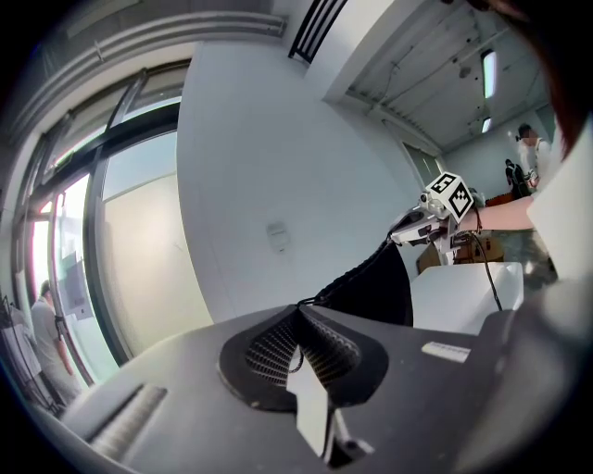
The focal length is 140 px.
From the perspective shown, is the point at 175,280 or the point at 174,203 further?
the point at 174,203

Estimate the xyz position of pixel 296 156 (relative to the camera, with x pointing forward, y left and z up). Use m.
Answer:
(0.751, 0.002, 0.460)

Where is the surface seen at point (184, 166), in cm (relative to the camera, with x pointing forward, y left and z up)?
(52.0, 53.2, 33.2)

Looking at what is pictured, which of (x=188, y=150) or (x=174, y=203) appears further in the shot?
(x=174, y=203)

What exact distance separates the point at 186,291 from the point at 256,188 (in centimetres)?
78.0

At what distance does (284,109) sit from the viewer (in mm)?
807

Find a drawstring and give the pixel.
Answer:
(305, 301)

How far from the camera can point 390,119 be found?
144.0 cm

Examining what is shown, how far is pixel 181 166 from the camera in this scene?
51.3 cm

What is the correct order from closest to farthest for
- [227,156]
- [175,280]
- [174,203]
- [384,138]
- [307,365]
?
[307,365]
[227,156]
[175,280]
[174,203]
[384,138]

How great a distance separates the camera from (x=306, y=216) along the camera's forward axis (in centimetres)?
70.1

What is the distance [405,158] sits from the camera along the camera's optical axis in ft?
4.63

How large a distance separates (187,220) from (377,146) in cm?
165.3

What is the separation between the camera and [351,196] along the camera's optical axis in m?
0.84

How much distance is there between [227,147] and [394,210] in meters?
1.25

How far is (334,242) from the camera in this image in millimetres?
729

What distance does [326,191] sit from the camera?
77.7cm

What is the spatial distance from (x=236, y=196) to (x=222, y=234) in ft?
0.60
